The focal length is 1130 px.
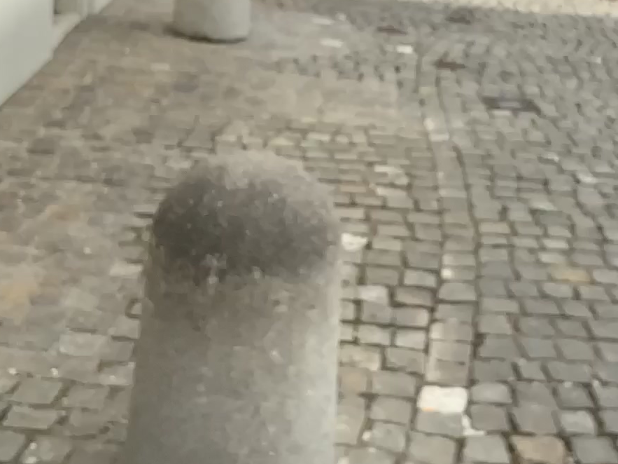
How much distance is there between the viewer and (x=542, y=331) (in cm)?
297

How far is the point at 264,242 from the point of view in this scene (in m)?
1.88

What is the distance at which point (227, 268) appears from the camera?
1881mm

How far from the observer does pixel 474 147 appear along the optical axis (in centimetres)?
441

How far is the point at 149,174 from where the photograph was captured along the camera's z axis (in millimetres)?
3861

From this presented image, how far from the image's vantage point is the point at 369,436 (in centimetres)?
248

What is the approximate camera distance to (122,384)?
102 inches

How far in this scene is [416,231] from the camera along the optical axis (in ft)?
11.7

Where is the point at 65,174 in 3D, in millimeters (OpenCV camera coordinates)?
(-799, -195, 3787)

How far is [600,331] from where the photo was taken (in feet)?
9.80
